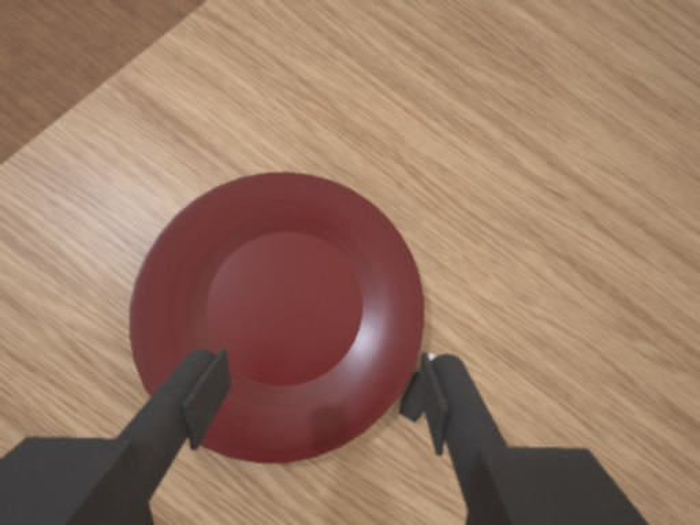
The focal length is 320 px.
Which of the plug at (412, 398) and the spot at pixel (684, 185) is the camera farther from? the spot at pixel (684, 185)
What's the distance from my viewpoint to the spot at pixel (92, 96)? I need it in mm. 228 mm
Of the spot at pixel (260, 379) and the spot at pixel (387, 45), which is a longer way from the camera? the spot at pixel (387, 45)
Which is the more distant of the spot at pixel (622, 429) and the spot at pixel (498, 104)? the spot at pixel (498, 104)
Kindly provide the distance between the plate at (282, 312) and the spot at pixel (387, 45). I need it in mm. 243 mm
